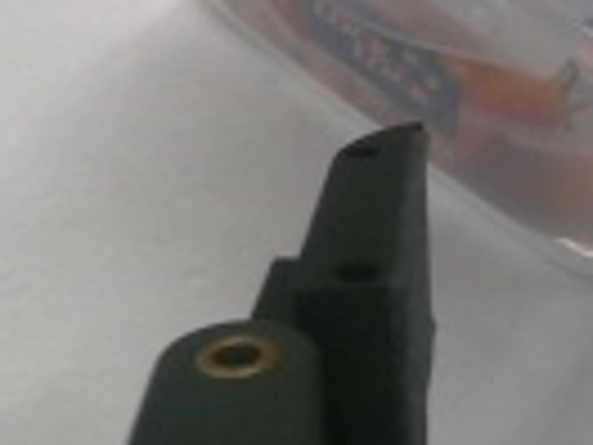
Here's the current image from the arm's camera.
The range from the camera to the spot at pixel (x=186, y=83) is one hundred ninety-three millimetres.
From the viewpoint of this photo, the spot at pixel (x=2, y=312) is one hundred sixty-seven millimetres away.
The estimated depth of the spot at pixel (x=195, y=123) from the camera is one hundred eighty-seven millimetres.
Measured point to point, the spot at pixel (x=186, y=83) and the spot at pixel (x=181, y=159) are nineteen millimetres apart.
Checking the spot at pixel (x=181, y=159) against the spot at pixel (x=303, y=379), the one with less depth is the spot at pixel (x=303, y=379).
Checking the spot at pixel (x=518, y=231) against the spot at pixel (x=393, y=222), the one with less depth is the spot at pixel (x=393, y=222).
